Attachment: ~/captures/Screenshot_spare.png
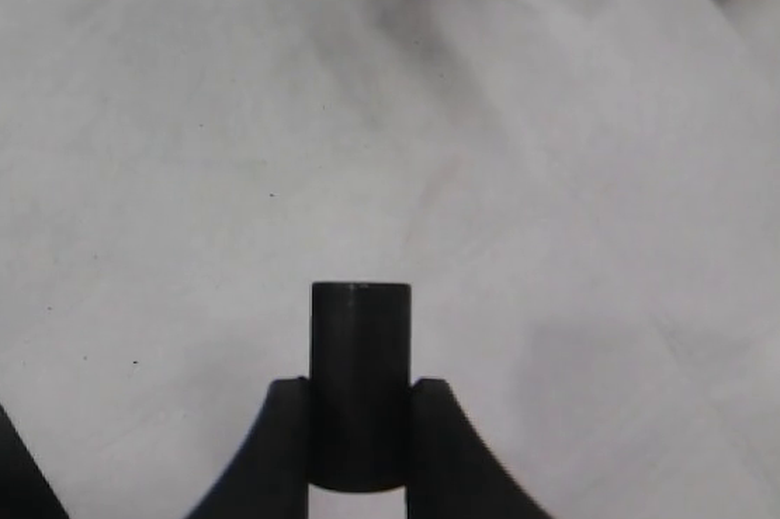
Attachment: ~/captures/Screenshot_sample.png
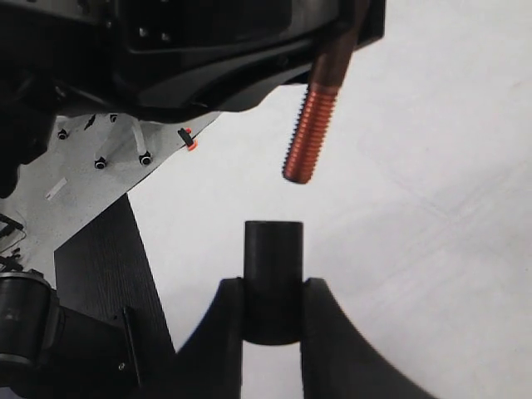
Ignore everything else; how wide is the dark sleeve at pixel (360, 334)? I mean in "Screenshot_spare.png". The dark sleeve at pixel (360, 334) is roughly 1.6 cm across.
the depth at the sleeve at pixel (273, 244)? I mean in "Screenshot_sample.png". The picture puts the sleeve at pixel (273, 244) at a depth of 11.2 cm.
